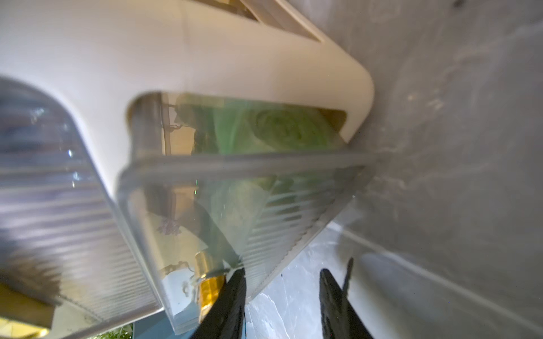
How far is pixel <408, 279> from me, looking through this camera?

About 7.3 centimetres

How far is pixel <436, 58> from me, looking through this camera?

About 6.0 centimetres

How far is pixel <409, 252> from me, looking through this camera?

About 7.2 centimetres

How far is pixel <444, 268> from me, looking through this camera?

About 6.3 centimetres

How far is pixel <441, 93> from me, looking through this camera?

About 6.0 centimetres

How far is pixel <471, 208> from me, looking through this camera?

About 5.6 centimetres

